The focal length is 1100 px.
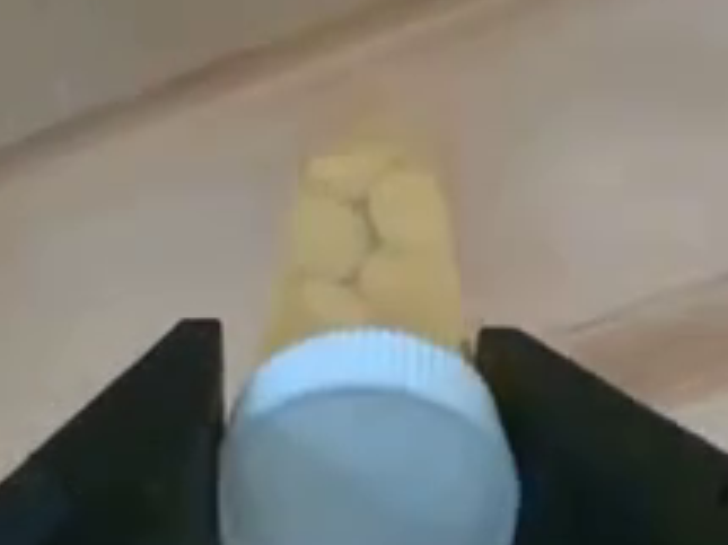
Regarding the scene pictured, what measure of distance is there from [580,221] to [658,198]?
12 millimetres

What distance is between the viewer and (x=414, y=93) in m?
0.161

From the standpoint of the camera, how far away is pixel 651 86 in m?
0.163

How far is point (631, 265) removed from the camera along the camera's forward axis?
6.92 inches

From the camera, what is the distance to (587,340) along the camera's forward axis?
0.596 ft

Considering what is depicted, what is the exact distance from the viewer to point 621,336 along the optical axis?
18.2 cm

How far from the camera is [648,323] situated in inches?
7.12

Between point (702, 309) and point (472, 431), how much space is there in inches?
4.04

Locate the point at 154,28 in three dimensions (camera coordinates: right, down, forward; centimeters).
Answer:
(-3.0, -3.5, 15.4)

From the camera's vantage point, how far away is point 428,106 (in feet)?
0.532

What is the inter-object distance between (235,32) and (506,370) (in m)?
0.078

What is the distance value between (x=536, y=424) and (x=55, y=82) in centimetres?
9.8

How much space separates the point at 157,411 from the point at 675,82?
10.7cm

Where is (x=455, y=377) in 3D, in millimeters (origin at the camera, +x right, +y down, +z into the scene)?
(7, 8, 91)

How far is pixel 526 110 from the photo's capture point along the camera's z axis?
0.536 ft

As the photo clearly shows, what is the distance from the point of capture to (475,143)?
0.542ft

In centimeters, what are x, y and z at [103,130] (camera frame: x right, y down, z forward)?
(-3.9, -2.1, 16.1)

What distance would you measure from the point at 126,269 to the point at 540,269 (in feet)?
0.212
